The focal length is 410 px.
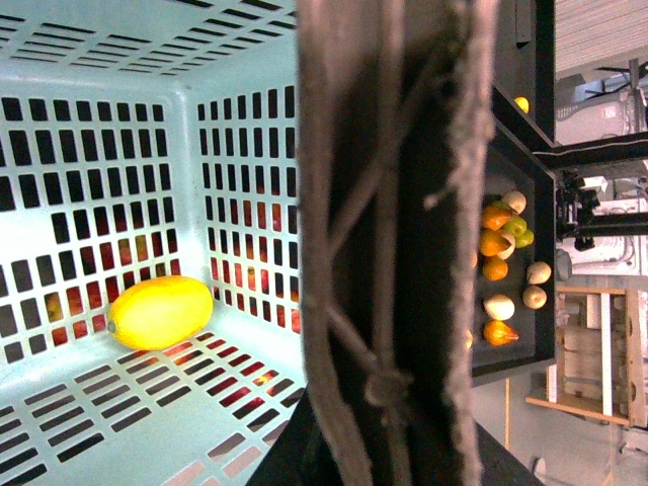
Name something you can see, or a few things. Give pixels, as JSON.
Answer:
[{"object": "lemon", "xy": [160, 313]}]

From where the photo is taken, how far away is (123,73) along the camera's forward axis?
0.165m

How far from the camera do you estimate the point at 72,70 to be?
0.521 feet
